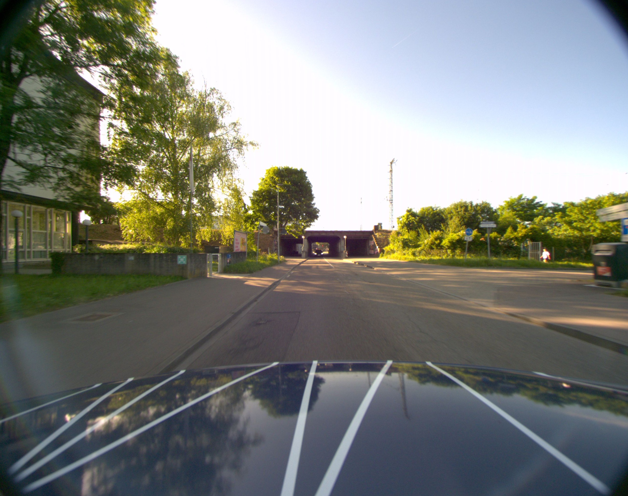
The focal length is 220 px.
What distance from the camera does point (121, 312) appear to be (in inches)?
222

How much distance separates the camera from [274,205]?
81.6ft

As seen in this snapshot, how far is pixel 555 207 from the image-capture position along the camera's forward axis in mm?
41683

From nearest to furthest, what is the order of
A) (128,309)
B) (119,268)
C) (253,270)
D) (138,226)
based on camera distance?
(128,309) < (119,268) < (253,270) < (138,226)

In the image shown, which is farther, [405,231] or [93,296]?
[405,231]

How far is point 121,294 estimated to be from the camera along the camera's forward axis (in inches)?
276

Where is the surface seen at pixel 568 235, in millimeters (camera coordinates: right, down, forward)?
(25901, -1512, 22567)

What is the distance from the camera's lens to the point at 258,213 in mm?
26977

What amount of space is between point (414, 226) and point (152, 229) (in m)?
39.4

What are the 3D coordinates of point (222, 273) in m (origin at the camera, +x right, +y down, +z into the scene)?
(-5.97, 1.47, 14.13)

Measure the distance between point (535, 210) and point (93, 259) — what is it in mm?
67366

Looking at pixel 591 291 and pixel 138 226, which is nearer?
pixel 591 291

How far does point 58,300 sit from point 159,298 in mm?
2132

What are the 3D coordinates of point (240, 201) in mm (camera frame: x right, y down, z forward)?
(-8972, -5930, 26568)

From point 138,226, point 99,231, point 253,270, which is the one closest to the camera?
point 253,270

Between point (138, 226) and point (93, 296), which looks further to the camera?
point (138, 226)

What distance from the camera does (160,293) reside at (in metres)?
7.86

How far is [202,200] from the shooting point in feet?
62.2

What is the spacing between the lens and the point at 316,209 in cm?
3200

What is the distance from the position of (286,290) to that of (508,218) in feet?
158

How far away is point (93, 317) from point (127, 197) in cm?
1994

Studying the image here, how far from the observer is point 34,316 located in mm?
4858

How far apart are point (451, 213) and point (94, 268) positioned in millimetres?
44875
